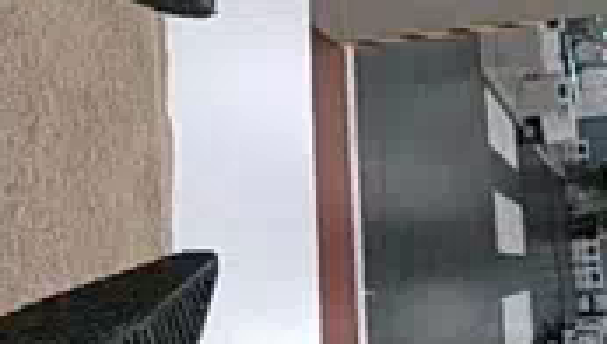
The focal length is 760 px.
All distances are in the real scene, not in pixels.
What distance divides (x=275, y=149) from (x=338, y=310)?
251.4 cm

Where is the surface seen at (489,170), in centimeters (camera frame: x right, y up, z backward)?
(164.2, 1.1, -659.9)

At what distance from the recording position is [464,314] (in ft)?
16.60

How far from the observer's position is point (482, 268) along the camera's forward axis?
18.952 ft

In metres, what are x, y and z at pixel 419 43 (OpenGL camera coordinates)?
(0.719, 0.794, -4.673)

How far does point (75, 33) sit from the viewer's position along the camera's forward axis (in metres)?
0.33

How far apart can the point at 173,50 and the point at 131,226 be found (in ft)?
0.34

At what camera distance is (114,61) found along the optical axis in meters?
0.35

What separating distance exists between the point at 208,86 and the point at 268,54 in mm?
81

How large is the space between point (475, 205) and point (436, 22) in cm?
323.6

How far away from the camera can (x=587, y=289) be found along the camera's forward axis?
35.868 feet

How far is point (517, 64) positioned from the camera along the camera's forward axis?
23.489ft

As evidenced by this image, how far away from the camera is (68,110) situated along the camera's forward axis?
0.33m

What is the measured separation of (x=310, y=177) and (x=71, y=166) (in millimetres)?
247

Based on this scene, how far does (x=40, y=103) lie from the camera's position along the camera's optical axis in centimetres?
31.6

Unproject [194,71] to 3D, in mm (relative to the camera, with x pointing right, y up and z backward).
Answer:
(-56, 55, -435)

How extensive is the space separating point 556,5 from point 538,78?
19.718 ft

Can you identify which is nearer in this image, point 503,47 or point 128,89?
point 128,89

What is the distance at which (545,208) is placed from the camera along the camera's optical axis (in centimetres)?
1037.6
